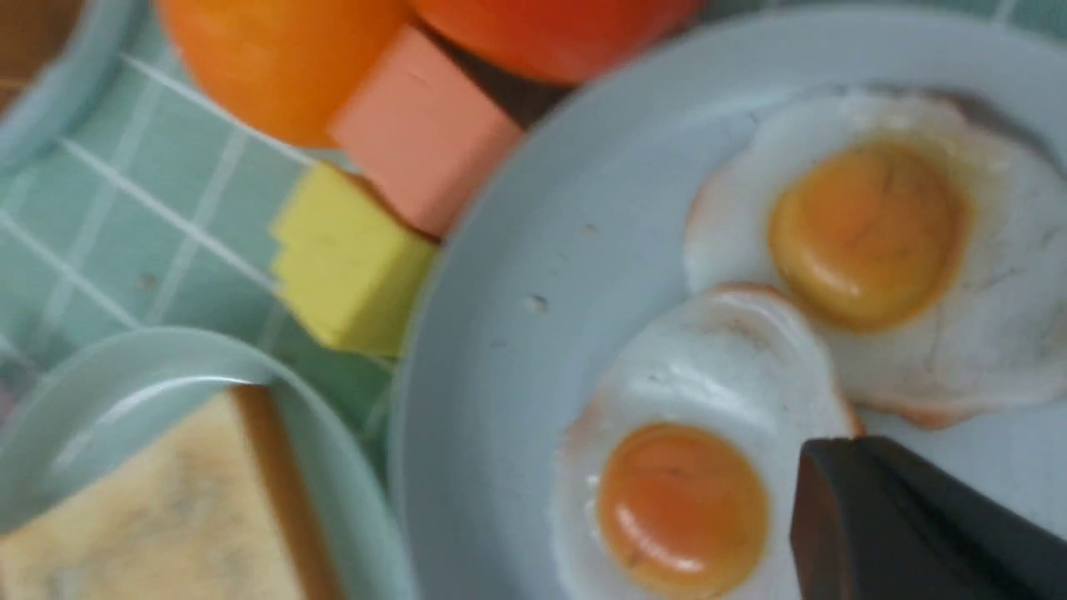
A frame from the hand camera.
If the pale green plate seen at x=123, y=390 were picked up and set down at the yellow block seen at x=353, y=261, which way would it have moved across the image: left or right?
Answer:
right
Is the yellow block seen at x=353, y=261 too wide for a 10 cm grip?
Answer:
no
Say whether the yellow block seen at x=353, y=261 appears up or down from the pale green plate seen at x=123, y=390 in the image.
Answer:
up
